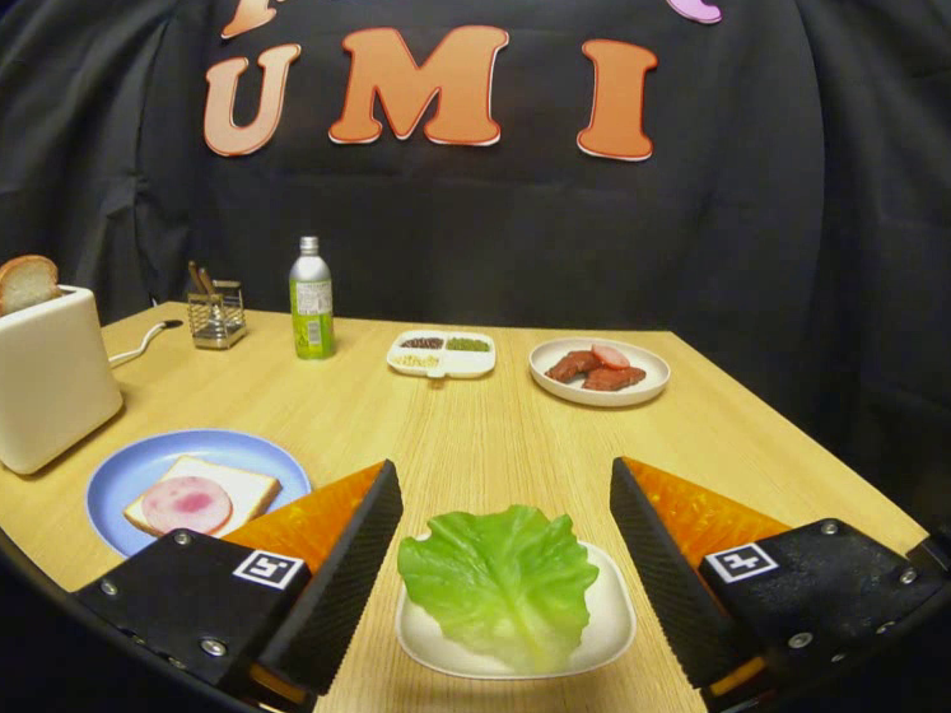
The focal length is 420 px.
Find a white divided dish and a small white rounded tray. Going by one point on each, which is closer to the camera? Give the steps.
White divided dish: pixel (418, 360), depth ≈ 58.4 cm
Small white rounded tray: pixel (604, 399), depth ≈ 48.5 cm
Comparison: 48.5 < 58.4
Closer: small white rounded tray
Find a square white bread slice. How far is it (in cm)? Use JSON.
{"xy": [253, 488], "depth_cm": 25.0}
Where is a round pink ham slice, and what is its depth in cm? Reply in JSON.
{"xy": [185, 501], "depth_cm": 20.5}
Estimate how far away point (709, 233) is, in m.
0.80
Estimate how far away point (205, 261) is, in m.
0.90
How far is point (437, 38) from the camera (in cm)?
71.3
